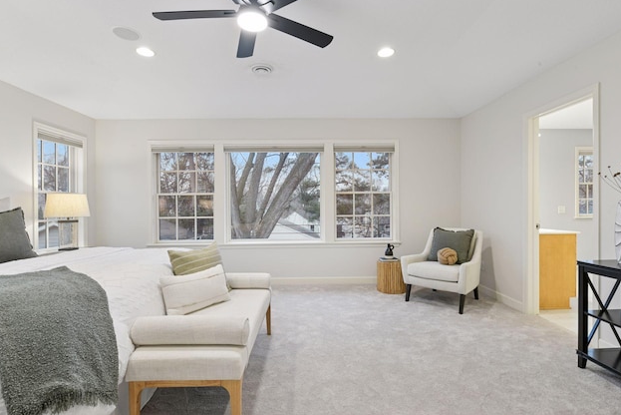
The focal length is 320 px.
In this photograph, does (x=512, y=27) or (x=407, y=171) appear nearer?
(x=512, y=27)

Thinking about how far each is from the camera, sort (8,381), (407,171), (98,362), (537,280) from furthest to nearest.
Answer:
(407,171) > (537,280) > (98,362) > (8,381)

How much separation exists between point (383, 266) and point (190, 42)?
10.9 ft

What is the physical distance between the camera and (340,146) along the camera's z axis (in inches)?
184

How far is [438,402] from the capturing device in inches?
74.2

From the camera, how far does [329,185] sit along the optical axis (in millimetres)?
4630

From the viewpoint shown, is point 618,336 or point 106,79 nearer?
point 618,336

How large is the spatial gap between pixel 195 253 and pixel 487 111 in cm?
383

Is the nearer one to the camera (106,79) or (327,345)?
(327,345)

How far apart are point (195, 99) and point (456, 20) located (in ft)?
9.94

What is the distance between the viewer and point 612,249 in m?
2.45

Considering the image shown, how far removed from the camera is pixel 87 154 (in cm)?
436

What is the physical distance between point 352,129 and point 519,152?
2.11m

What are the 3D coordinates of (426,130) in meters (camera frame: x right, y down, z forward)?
(1.69, -1.13, 4.62)

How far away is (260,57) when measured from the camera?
126 inches

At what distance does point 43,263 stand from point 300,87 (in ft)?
9.82

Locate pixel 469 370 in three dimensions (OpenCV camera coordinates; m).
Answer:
(1.13, 1.15, 2.24)

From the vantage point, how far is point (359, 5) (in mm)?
2442

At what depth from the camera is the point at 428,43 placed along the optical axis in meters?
2.98

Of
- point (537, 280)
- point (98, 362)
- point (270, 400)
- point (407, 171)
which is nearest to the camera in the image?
point (98, 362)

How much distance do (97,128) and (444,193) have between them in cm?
509

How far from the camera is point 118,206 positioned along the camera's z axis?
4549mm

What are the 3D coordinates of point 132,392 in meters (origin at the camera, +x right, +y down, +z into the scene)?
(-0.89, 0.92, 1.58)
